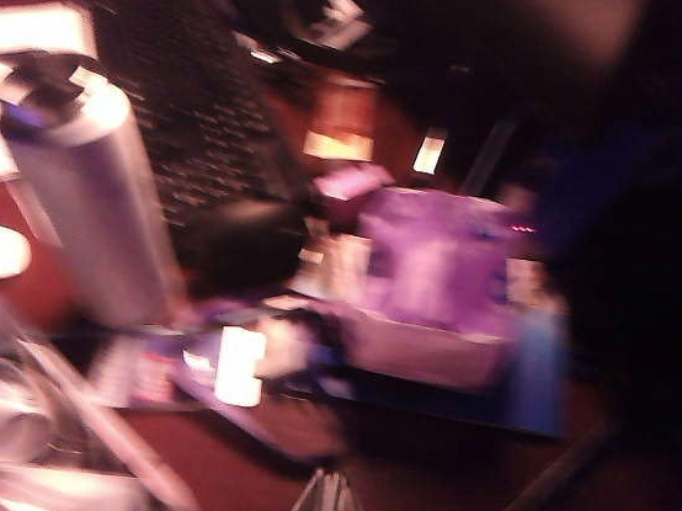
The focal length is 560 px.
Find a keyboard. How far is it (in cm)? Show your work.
Pixel: (168, 47)
Edge pixels: (138, 121), (252, 74)
Span in pixels = sqrt((252 - 138)**2 + (121 - 74)**2) = 123 px
Real span ~ 12.2 cm
Depth = focal length * real span / span in pixels = 560 * 12.2 / 123 = 55.5 cm
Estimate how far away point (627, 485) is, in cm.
37.5
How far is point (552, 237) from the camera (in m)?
0.483
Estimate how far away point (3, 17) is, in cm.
65.9
